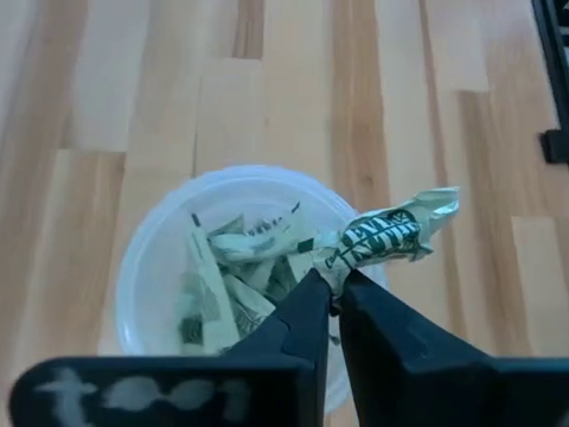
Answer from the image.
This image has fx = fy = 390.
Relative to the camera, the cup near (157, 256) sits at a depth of 6 in.
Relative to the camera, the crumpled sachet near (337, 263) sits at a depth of 4 in.
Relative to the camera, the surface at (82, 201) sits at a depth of 10 in.
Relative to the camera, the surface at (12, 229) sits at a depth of 9 in.
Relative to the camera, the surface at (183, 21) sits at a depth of 12 in.
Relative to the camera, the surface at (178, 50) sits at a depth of 11 in.
